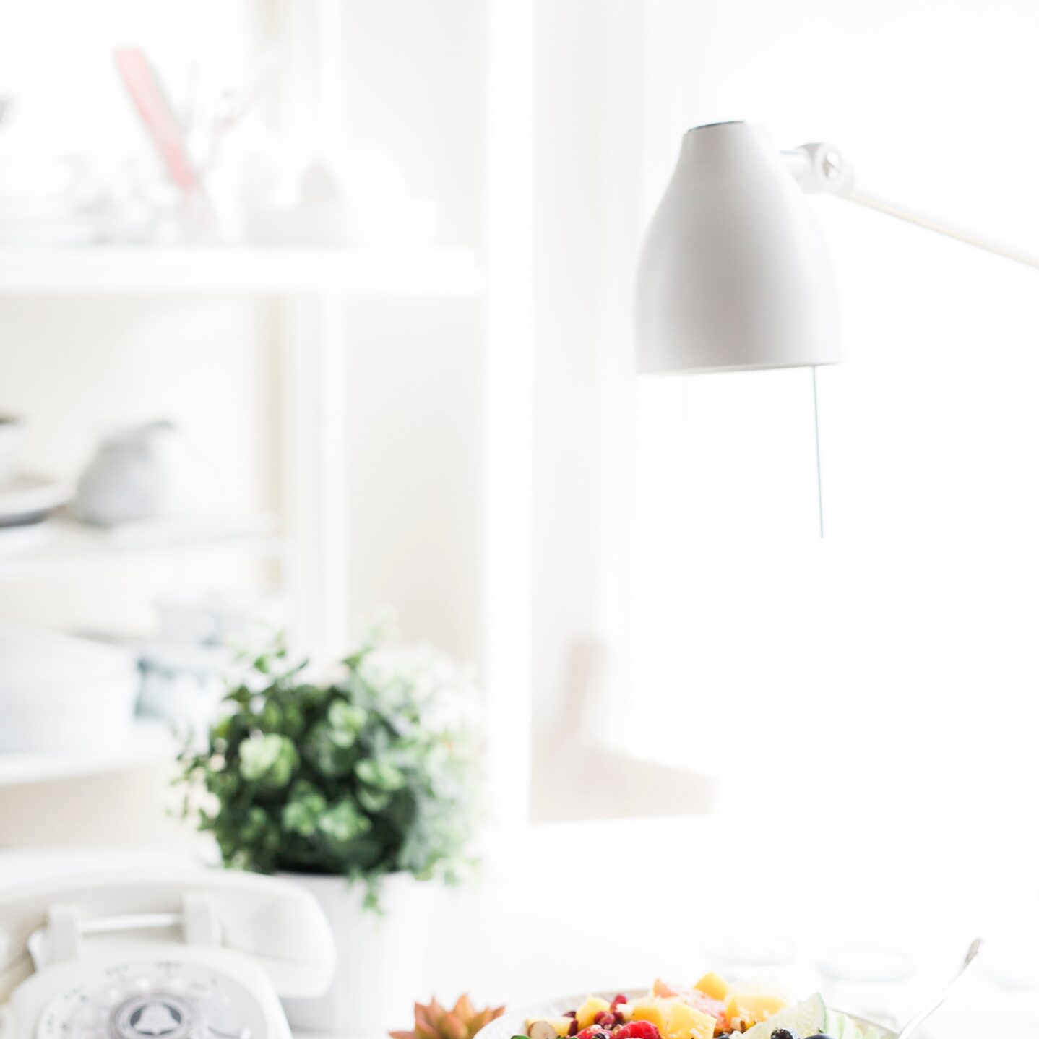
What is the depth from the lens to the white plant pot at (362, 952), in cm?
131.2
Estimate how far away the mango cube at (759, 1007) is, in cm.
92.8
